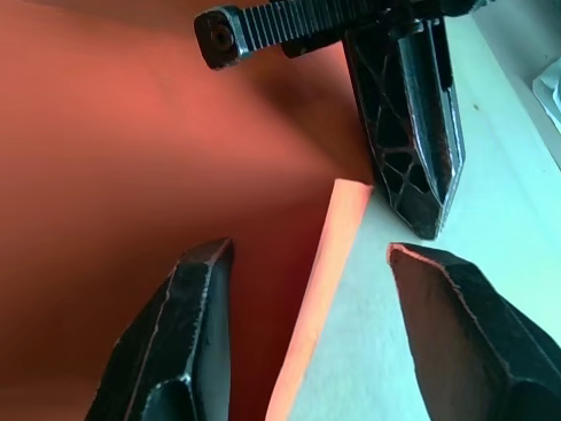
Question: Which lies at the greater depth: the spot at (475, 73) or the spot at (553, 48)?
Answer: the spot at (553, 48)

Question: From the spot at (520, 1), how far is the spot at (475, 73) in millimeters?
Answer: 140 mm

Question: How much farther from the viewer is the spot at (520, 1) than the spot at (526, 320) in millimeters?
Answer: 262 mm

